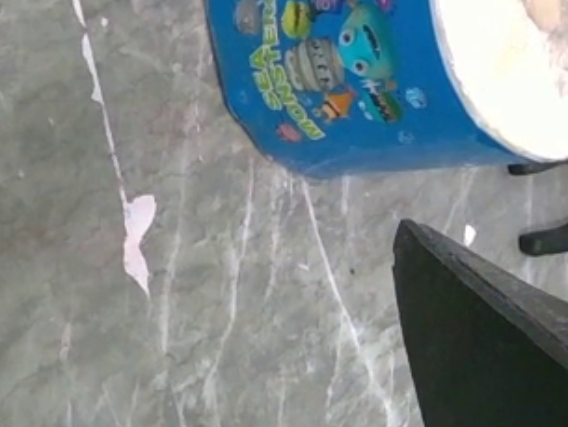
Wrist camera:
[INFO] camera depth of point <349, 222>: 33.3 centimetres.
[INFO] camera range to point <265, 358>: 30.3 centimetres.
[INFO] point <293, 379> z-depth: 31.2 centimetres.
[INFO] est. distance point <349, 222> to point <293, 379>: 6.6 centimetres.
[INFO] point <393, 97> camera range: 23.5 centimetres.
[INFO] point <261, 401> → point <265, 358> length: 1.5 centimetres.
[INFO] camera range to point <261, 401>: 30.1 centimetres.
